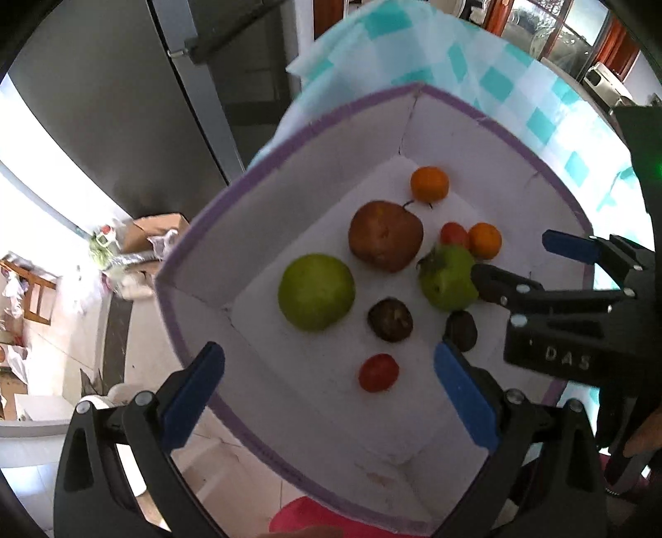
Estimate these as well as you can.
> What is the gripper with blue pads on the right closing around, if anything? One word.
Fruit
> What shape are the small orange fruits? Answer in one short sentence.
They are round.
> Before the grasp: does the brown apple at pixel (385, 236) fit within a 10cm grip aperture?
yep
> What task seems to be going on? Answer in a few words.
Picking produce from a container
